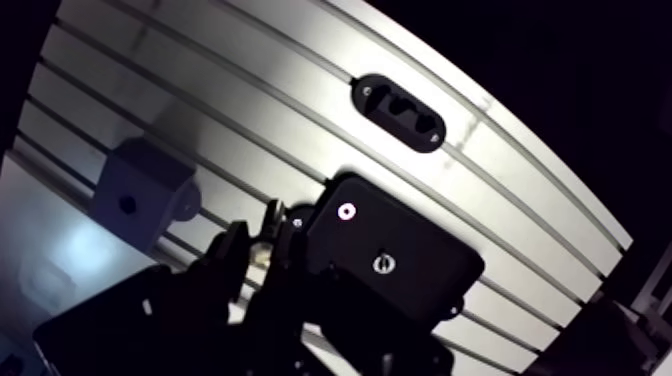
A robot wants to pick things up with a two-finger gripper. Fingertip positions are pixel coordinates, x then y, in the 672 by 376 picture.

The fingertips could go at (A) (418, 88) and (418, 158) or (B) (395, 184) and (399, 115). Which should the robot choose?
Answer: A

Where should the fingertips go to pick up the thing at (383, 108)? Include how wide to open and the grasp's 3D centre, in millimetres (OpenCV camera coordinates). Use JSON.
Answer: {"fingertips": [[390, 157], [426, 83]], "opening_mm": 84, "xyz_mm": [76, -77, 370]}

